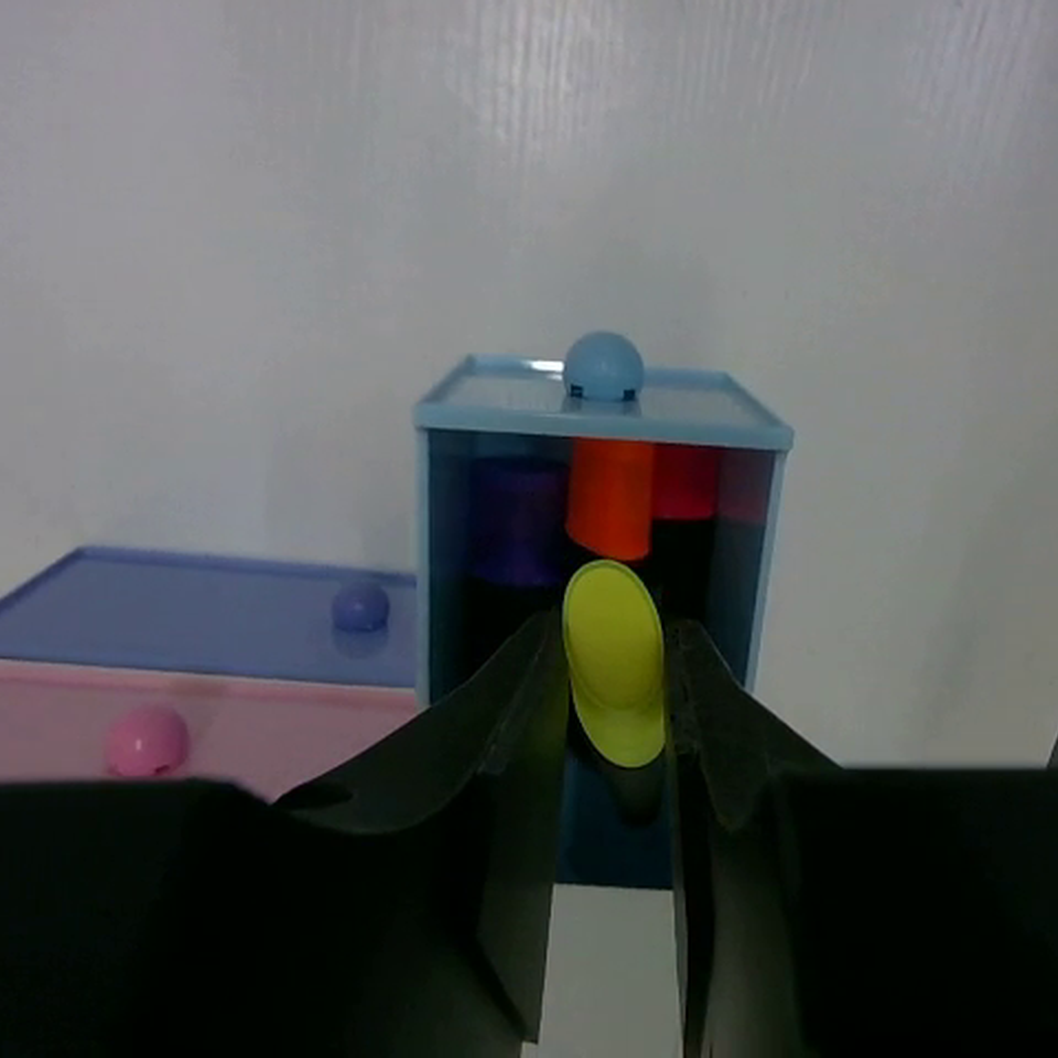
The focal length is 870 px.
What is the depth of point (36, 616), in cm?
27.4
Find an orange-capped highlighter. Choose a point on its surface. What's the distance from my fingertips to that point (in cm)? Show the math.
Where the fingertips would meet: pixel (612, 637), depth ≈ 14.9 cm
Orange-capped highlighter: pixel (611, 472), depth ≈ 21.2 cm
Forward = object depth - fingertip depth = 21.2 - 14.9 = 6.3 cm
Right of the fingertips ≈ -0.3 cm
Down from the fingertips ≈ -3.3 cm
Straight-line distance = √(forward² + right² + down²) = √(6.3² + (-0.3)² + (-3.3)²) = 7.1 cm
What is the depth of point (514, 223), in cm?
29.5
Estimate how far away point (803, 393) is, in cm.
32.5
